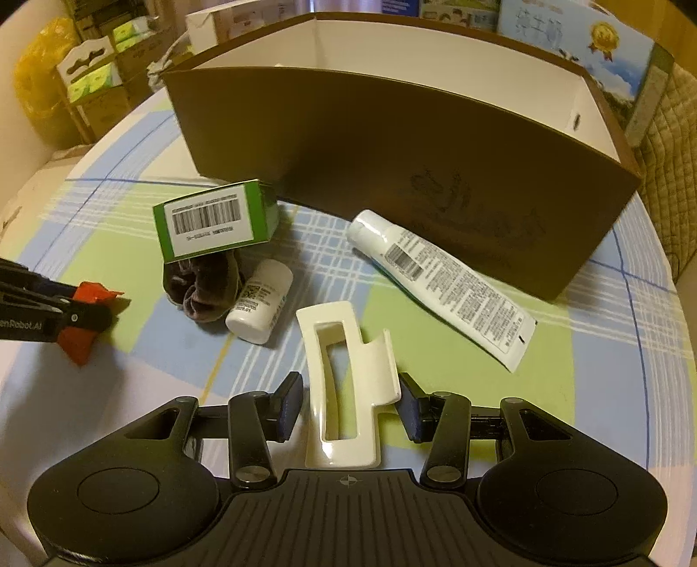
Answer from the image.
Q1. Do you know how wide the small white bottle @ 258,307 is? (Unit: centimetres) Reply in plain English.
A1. To grasp the small white bottle @ 258,307, the gripper must open about 2.6 centimetres.

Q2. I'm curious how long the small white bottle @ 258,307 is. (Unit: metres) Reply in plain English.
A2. The actual length of the small white bottle @ 258,307 is close to 0.053 metres.

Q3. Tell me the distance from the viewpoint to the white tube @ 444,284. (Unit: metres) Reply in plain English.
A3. In camera coordinates, the white tube @ 444,284 has a depth of 0.201 metres.

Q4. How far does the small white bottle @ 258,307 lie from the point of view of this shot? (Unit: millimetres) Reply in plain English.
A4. From the lens, the small white bottle @ 258,307 is about 178 millimetres away.

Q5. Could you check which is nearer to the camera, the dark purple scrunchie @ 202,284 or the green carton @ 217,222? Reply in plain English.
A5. For the dark purple scrunchie @ 202,284 versus the green carton @ 217,222, closer to the camera is the green carton.

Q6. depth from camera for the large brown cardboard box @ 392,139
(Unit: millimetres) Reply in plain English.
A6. The large brown cardboard box @ 392,139 appears at a camera distance of 167 millimetres.

